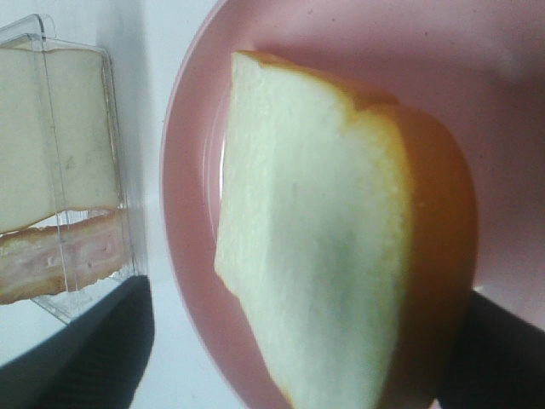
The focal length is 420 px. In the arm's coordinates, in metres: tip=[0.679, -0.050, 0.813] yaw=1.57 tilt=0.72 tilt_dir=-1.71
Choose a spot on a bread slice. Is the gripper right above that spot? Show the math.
Bread slice: pixel (61, 169)
Where the gripper would land: (380, 234)
Error right in the picture ≈ -0.193 m
Error up in the picture ≈ 0.002 m
Picture right, in the arm's axes = (cos(yaw), sin(yaw)) = (cos(1.57), sin(1.57)) = (0.001, 1.000)
Picture up, in the arm's axes = (-sin(yaw), cos(yaw)) = (-1.000, 0.001)
Move = error right · picture right + error up · picture up = -0.193 · (0.001, 1.000) + 0.002 · (-1.000, 0.001) = (-0.002, -0.193) m
Goal = tip + move = (0.679, -0.050) + (-0.002, -0.193) = (0.677, -0.243) m
Length of the move = √((-0.002)² + (-0.193)²) = 0.193 m
Lined up (within 0.02 m)? 0.193 ≥ 0.02, so no
